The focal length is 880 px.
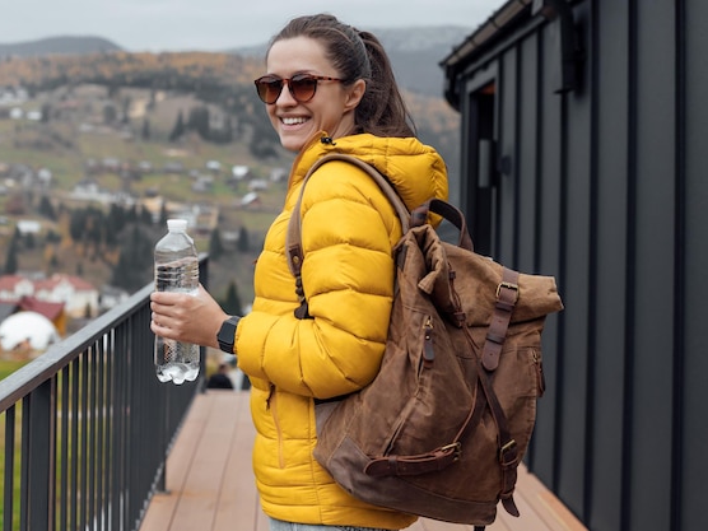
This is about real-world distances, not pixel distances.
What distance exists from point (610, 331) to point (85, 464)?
2.00 m

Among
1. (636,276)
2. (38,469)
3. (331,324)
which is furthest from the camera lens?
(636,276)

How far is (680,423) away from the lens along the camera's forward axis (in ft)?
8.89

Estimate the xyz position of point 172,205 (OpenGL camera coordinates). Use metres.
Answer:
(-15.96, 5.26, -77.28)

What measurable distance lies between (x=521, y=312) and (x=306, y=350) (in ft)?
1.14

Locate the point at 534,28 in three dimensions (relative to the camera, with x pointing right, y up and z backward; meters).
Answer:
(0.95, 1.26, -4.68)

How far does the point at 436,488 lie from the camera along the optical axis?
1.35 meters

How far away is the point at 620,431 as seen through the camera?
3.23 metres

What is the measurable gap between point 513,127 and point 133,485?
3.14 meters

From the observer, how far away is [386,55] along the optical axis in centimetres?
166

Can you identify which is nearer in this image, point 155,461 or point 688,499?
point 688,499

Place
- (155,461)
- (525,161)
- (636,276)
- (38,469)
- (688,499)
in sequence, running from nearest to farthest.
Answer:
(38,469)
(688,499)
(636,276)
(155,461)
(525,161)

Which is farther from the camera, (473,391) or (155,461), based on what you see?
(155,461)

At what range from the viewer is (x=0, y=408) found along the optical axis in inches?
55.8

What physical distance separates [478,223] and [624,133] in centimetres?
399

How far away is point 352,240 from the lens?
1286mm

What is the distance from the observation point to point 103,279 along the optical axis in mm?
74040

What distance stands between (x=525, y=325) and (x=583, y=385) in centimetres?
249

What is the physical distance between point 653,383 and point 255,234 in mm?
65057

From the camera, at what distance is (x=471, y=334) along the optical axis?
137 centimetres

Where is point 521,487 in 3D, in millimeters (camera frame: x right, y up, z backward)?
(821, -1087, -4329)

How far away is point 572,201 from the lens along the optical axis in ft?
13.1

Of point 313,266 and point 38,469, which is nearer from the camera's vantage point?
point 313,266
